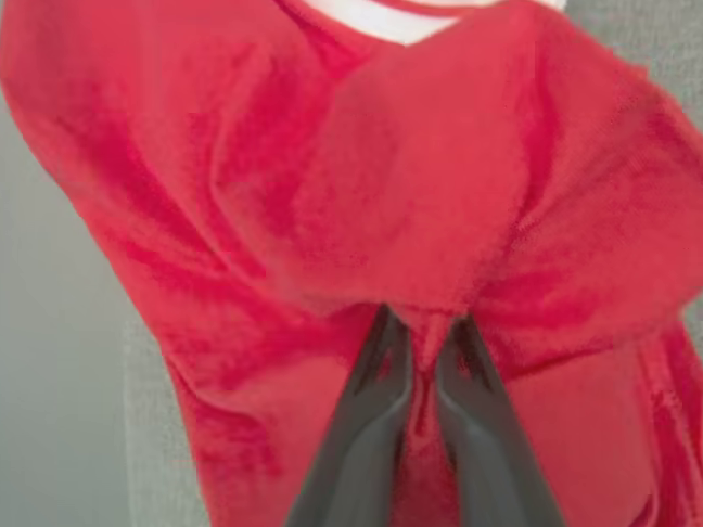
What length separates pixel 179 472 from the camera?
0.19 m

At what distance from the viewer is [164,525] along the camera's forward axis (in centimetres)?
19.6

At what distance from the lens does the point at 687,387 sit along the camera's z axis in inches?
5.19

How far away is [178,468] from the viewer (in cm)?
19.1

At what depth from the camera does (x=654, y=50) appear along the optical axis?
0.14 meters

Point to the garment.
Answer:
(471, 175)
